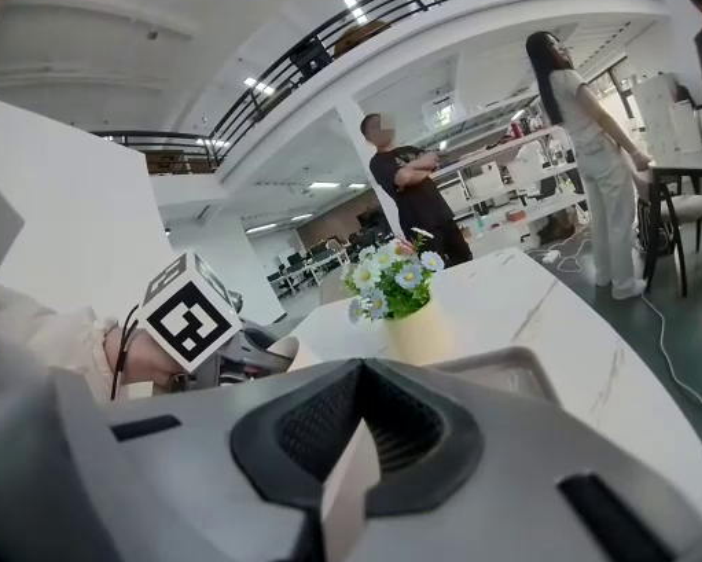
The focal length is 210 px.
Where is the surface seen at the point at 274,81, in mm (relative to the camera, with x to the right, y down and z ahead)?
(-1169, -2845, 2151)

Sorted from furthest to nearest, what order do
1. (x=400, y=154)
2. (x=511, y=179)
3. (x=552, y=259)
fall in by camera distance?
(x=511, y=179) → (x=552, y=259) → (x=400, y=154)

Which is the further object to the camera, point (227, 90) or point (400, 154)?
point (227, 90)

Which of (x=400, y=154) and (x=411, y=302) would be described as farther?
(x=400, y=154)

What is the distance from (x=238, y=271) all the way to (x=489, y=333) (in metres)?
4.777

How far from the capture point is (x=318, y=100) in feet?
6.226

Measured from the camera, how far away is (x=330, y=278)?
1.100 metres

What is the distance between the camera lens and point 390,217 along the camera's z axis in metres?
2.125

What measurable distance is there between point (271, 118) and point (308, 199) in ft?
10.903

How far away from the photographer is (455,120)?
62.31 inches

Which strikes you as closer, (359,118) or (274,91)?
(359,118)

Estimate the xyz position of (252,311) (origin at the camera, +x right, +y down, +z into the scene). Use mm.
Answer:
(-2138, 677, 4308)

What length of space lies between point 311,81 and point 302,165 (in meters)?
2.022

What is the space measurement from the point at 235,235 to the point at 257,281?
44.95 inches

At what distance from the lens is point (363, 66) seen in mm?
1561

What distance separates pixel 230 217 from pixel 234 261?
104.5 centimetres

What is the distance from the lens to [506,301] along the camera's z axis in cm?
30.8

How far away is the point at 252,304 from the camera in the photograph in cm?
434.3

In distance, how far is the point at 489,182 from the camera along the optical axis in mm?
1705

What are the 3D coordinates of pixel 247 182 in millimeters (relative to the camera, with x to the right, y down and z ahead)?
(-1623, -1506, 2848)

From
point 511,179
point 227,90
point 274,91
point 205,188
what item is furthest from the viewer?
point 227,90

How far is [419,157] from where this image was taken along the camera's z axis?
1.160 m

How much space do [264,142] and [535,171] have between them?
3.253 meters
